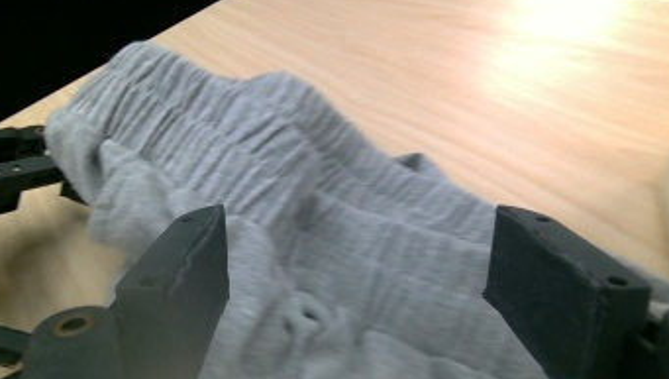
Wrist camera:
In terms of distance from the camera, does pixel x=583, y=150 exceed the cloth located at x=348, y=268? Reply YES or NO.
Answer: YES.
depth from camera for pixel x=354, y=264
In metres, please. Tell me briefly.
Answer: The camera sees pixel x=354, y=264 at a depth of 0.166 metres.
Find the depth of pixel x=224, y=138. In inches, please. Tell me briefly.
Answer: In camera coordinates, pixel x=224, y=138 has a depth of 6.1 inches.
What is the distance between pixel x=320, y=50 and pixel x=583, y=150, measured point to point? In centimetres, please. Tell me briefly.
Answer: Taking depth into account, pixel x=320, y=50 and pixel x=583, y=150 are 21.9 centimetres apart.
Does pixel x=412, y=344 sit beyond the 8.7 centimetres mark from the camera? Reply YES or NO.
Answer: YES.
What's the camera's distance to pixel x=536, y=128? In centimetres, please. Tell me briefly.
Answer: Measured from the camera, pixel x=536, y=128 is 26.9 centimetres away.
